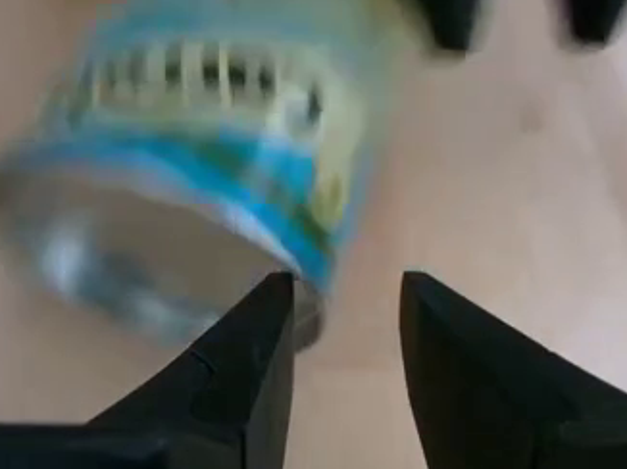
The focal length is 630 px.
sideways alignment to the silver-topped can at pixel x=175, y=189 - 3 cm left
